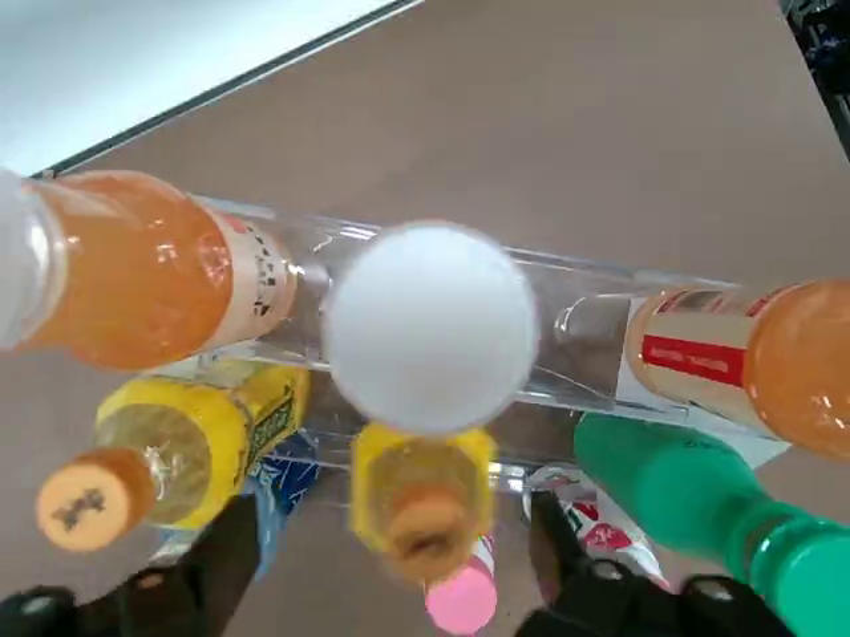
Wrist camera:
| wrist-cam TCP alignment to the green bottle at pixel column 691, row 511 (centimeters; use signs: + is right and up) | +14, -5 |
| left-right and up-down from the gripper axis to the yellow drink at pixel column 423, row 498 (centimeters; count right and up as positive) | +1, +1 |
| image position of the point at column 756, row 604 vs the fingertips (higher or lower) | lower |
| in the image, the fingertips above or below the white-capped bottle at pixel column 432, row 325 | below |
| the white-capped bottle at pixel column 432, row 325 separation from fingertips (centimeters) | 9 |
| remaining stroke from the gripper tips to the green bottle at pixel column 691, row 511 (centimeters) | 8 |
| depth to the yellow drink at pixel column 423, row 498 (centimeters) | 14 |
